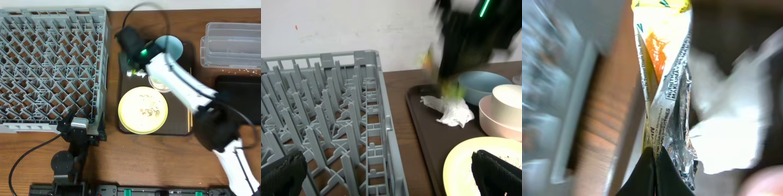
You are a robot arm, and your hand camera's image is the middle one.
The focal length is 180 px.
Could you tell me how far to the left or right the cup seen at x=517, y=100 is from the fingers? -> 239 mm to the right to line up with the cup seen at x=517, y=100.
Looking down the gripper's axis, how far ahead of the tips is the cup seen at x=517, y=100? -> Something like 216 mm.
